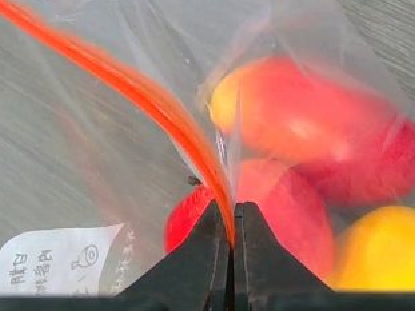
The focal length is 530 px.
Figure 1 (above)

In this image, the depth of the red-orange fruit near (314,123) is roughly 10 in.
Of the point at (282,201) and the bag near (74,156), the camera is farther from the bag near (74,156).
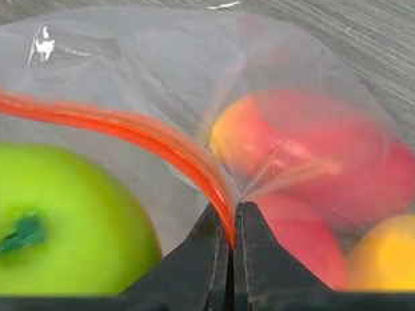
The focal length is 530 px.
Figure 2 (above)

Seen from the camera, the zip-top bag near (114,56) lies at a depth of 15 in.
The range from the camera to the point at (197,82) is 15 in.
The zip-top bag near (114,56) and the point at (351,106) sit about 7 in from each other.
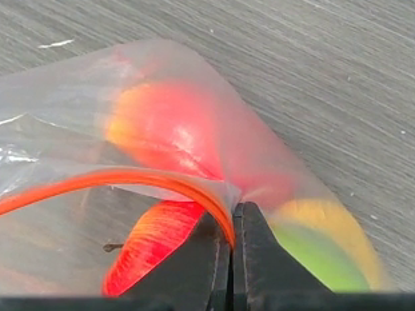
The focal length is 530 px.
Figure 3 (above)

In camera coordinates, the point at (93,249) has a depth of 14 in.
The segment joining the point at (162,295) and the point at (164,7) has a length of 13 in.
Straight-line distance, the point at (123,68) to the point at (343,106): 6 in.
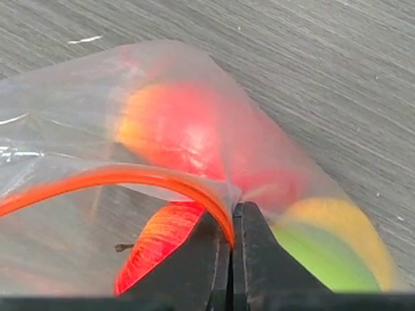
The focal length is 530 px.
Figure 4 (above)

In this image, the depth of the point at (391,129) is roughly 14 in.
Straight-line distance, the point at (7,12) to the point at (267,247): 14 in.
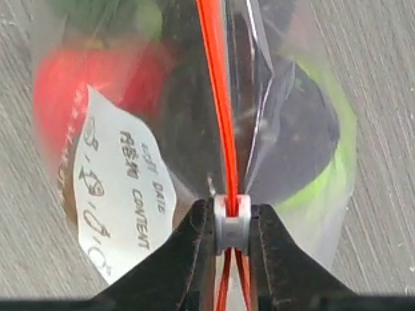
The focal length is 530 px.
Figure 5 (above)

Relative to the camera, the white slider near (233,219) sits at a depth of 5 in.
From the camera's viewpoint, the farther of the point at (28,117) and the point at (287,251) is the point at (28,117).
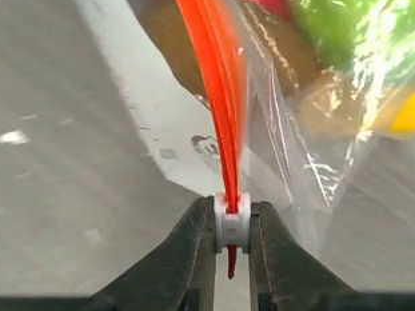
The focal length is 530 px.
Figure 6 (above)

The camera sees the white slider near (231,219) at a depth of 5 in.
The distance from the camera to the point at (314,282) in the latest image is 3 in.
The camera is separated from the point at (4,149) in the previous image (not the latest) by 13 in.
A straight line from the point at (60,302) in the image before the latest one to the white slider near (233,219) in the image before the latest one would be 4 in long.
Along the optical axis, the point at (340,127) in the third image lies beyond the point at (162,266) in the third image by 10 in.
